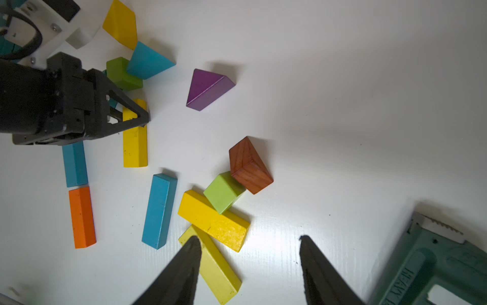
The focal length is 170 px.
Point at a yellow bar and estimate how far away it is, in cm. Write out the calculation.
Position in the image: (225, 227)
Opposite edges: (181, 201), (244, 238)
Apparent size = sqrt((244 - 181)**2 + (238 - 201)**2) = 73 px
True size ~ 8.9 cm
Depth = focal length * true size / apparent size = 170 * 8.9 / 73 = 20.7 cm
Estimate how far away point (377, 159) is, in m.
0.16
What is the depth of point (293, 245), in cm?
18.6
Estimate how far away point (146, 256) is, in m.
0.24
